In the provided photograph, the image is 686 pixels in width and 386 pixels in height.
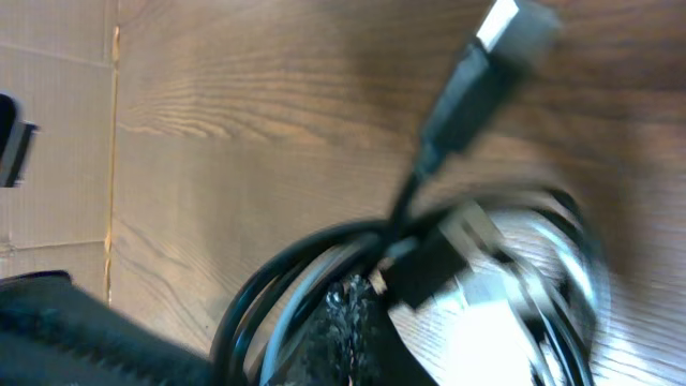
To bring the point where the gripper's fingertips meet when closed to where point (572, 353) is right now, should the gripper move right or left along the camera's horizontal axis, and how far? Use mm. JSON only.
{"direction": "right", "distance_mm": 108}

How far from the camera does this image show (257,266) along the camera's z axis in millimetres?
362

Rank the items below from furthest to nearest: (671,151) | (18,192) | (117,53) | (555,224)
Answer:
(117,53), (18,192), (555,224), (671,151)

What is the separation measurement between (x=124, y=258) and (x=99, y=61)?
41.2cm

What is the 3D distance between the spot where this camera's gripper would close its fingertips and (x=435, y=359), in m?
0.158

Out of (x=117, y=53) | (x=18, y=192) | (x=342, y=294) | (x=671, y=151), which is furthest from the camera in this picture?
(x=117, y=53)

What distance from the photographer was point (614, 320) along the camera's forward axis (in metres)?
0.158

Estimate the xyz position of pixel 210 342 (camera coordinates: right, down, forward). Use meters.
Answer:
(-0.165, 0.193, 0.441)

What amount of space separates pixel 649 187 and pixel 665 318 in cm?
5.6

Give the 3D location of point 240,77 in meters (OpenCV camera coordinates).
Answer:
(-0.110, -0.126, 0.385)

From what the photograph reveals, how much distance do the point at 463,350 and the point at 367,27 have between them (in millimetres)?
231

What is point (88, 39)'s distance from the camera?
69.9 cm

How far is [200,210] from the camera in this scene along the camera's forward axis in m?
0.455

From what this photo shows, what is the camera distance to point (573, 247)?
16.8 centimetres

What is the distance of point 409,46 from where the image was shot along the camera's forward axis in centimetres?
23.4

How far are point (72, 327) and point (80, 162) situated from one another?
31.51 inches

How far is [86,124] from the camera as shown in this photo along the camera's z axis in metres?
0.722

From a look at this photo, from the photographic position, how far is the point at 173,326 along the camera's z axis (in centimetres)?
52.6

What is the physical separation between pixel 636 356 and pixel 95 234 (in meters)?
0.913

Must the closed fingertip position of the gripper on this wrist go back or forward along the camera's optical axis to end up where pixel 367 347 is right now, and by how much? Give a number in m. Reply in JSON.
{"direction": "back", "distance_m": 0.028}

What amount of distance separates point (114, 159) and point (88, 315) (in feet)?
2.583

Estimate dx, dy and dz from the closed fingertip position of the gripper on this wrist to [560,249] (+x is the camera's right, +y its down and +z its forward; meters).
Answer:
(0.110, -0.006, 0.077)

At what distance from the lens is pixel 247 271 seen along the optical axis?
14.85 inches

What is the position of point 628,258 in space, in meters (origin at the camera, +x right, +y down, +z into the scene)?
(0.130, 0.030, 0.155)

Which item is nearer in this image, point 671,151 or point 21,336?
point 21,336

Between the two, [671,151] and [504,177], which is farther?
[504,177]

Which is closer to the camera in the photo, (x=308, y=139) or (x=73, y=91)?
(x=308, y=139)
